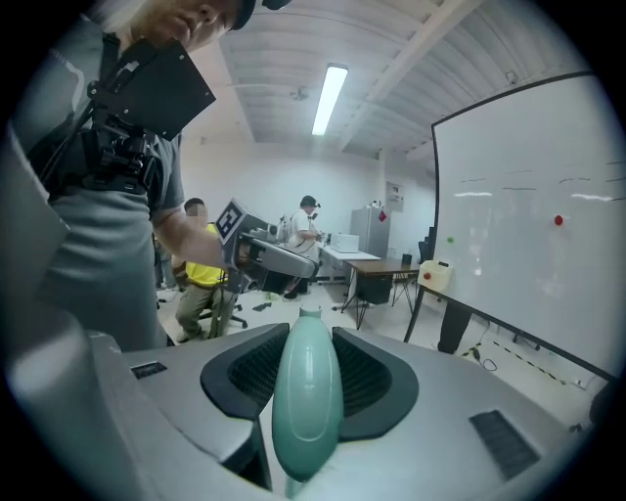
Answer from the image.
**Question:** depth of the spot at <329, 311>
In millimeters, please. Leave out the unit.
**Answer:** 2312

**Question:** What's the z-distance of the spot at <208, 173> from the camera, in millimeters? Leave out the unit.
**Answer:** 2976

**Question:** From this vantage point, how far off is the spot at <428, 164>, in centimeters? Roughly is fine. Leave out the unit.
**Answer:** 335

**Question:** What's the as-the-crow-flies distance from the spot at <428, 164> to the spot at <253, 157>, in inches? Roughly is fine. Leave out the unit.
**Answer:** 192

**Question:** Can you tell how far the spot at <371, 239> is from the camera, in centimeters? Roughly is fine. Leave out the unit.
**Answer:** 291

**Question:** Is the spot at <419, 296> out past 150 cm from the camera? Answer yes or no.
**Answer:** No

